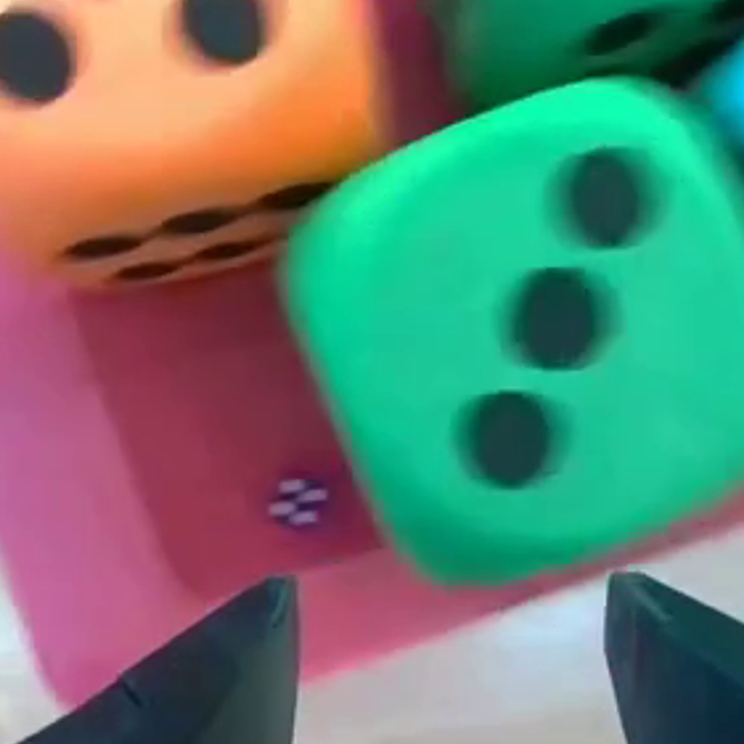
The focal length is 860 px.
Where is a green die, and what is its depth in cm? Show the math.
Location: (541, 297)
Edge pixels: (463, 122), (641, 536)
Size in the image = √((641 - 463)² + (536 - 122)²) = 451 px
Actual size ≈ 7.6 cm
Depth = focal length × actual size / size in the image = 860 × 7.6 / 451 = 14.5 cm
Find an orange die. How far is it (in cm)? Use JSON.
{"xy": [146, 104], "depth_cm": 13.9}
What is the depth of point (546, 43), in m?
0.17
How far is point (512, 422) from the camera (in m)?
0.14
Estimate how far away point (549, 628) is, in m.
0.23
